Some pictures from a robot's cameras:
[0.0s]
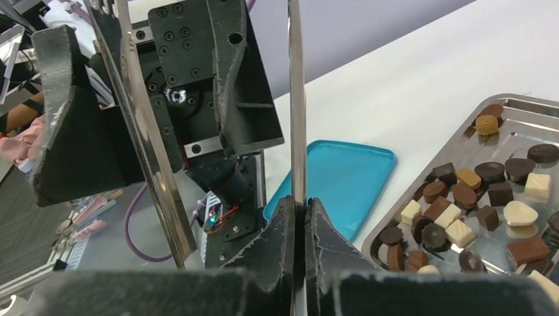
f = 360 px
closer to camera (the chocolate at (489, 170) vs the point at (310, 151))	The chocolate at (489, 170).
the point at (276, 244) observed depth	9 cm.
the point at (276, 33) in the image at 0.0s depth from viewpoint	82 cm.
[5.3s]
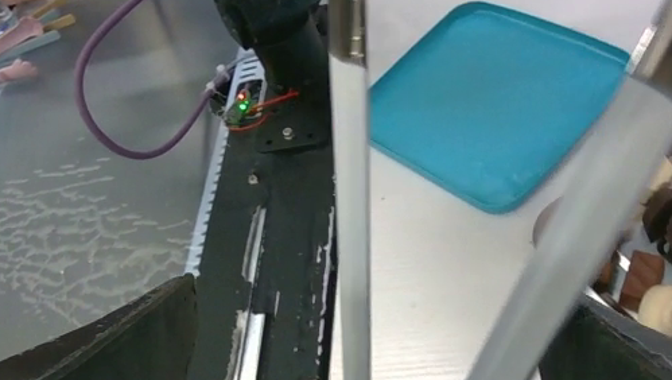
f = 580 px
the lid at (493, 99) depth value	49 cm.
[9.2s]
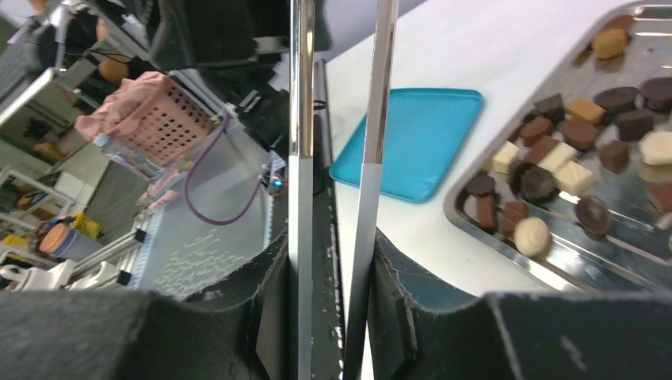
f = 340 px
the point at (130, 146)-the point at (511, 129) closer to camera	The point at (511, 129).
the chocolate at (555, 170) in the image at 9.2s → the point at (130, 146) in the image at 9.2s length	91 cm.
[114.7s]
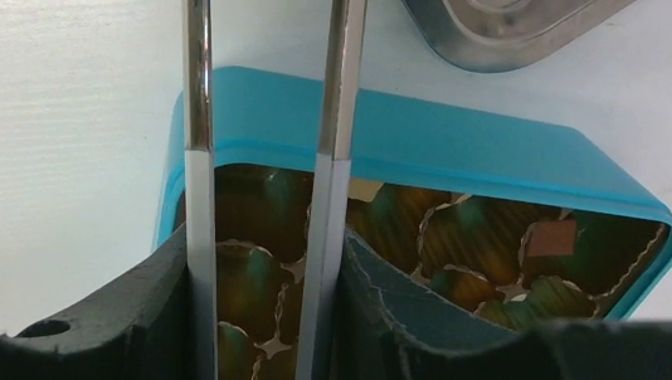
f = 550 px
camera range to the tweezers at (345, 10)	10 cm.
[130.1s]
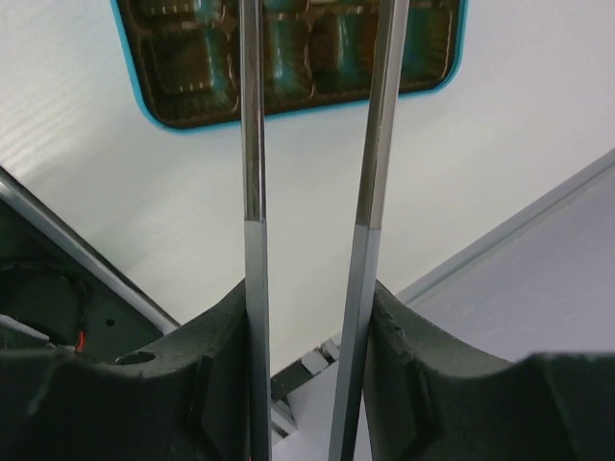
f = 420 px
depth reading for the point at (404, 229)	37 cm.
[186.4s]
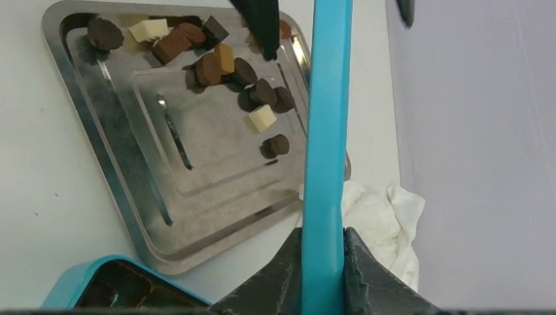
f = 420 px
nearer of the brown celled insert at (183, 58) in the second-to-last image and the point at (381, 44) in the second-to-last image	The point at (381, 44) in the second-to-last image.
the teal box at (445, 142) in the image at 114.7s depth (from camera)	19 cm.
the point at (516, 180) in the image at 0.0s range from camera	43 cm.
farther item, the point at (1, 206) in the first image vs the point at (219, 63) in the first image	The point at (1, 206) in the first image.
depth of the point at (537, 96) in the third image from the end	23 cm.
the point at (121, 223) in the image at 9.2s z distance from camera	304 cm.
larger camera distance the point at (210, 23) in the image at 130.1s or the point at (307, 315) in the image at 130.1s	The point at (307, 315) in the image at 130.1s.
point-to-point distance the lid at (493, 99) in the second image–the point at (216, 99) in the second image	28 cm.
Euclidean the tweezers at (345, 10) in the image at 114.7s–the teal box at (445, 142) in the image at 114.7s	10 cm.
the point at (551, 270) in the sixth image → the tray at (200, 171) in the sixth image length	49 cm.
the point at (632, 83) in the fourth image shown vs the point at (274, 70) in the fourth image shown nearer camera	The point at (274, 70) in the fourth image shown.
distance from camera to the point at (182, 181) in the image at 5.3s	55 cm.
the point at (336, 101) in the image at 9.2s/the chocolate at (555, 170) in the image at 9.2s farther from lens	The point at (336, 101) in the image at 9.2s.
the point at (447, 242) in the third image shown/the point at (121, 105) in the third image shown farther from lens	The point at (121, 105) in the third image shown.
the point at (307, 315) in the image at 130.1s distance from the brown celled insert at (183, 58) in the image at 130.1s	24 cm.
